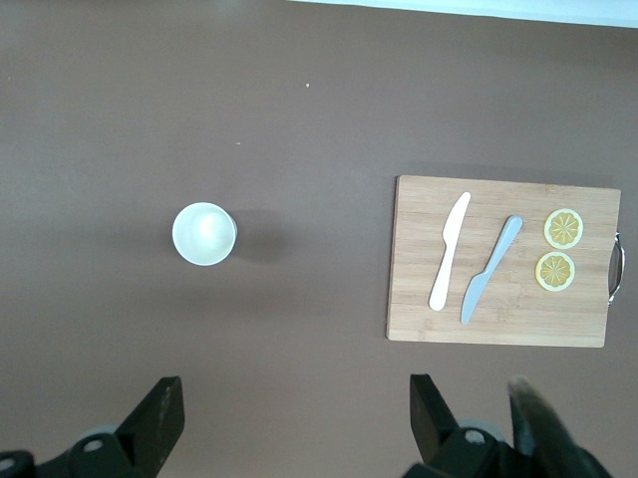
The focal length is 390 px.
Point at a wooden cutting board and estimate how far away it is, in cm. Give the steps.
Pixel: (516, 313)
Edge pixels: (391, 257), (608, 271)
Apparent size = √((608 − 391)² + (271 − 257)²) = 217 px
Real size ≈ 32.5 cm
Depth = focal length × real size ÷ apparent size = 390 × 32.5 ÷ 217 = 58.4 cm
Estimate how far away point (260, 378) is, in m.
0.564
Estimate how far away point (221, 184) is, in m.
0.543
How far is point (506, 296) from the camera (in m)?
0.559
